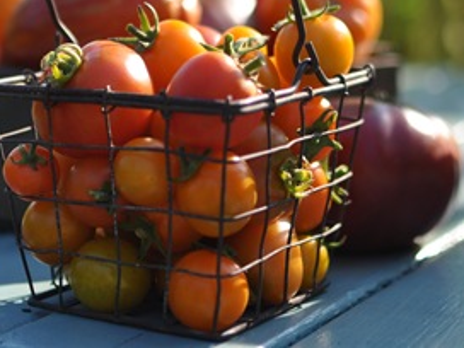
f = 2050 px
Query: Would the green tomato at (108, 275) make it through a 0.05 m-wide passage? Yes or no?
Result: Yes.
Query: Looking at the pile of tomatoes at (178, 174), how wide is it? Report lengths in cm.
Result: 12 cm wide.
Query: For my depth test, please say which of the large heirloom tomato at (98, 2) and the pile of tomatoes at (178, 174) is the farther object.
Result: I'd go with the large heirloom tomato.
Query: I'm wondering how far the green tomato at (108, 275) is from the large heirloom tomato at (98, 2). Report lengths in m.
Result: That's roughly 0.20 m.
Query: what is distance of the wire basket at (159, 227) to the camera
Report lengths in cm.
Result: 78 cm, roughly.
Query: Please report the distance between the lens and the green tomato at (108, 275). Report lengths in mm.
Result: I'd estimate 790 mm.
